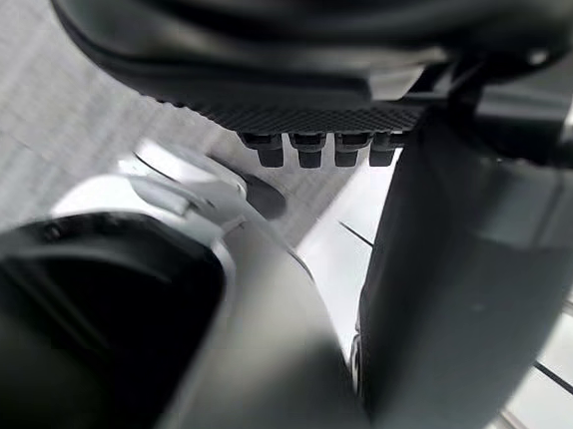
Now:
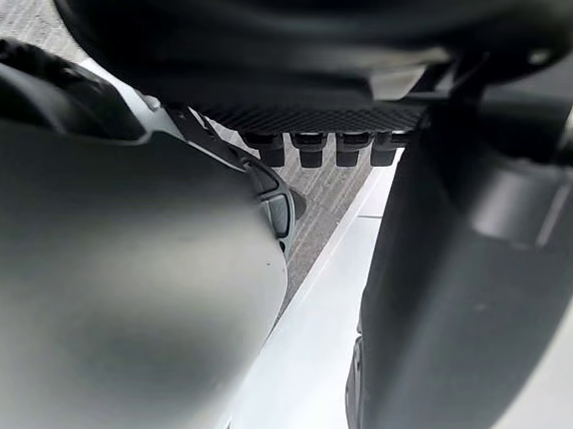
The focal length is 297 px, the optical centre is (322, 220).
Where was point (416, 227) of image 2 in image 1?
on the gripper
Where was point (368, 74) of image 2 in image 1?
on the gripper
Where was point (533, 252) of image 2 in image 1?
on the gripper
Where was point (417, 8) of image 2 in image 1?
on the gripper
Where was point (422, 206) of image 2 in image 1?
on the gripper
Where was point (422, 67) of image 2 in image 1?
on the gripper
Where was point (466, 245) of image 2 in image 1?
on the gripper
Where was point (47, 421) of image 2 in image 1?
out of view
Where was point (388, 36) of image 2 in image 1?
on the gripper
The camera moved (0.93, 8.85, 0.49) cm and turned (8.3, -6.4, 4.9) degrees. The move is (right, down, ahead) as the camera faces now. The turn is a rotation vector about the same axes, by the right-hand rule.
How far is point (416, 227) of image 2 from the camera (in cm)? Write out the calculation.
Match in image 1: it moves with the camera, so can't triangulate
Depth ≈ 5.8 cm
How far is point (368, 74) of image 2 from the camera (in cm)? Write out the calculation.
Match in image 1: it moves with the camera, so can't triangulate
Depth ≈ 5.4 cm
